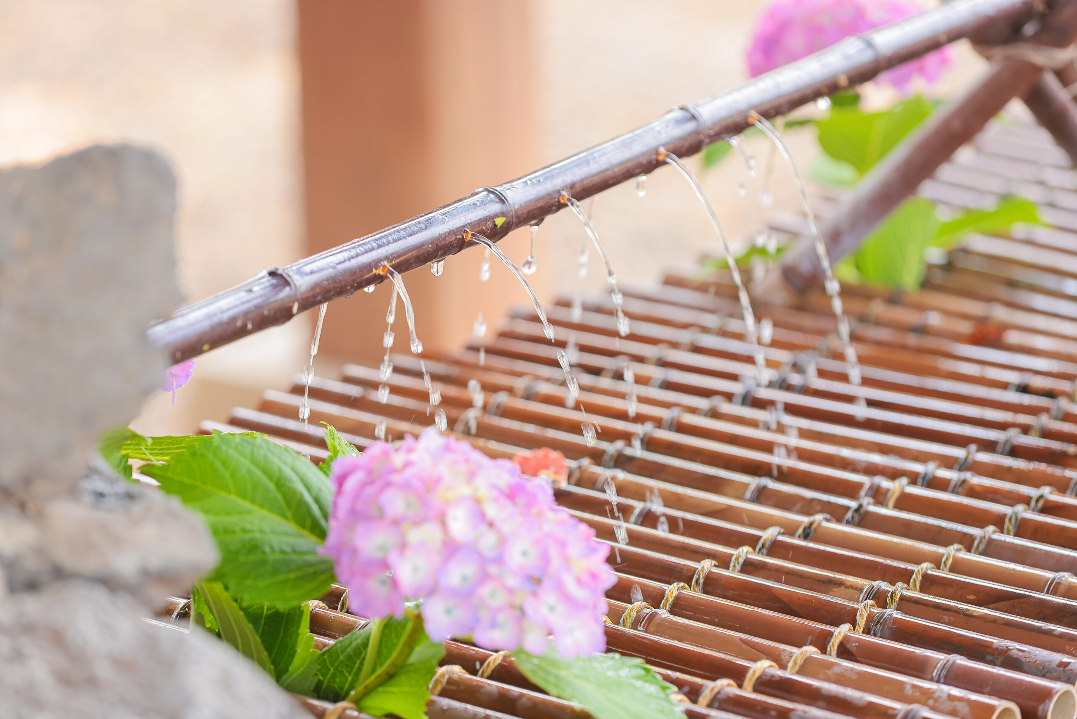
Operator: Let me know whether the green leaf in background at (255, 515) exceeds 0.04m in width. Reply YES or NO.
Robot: YES
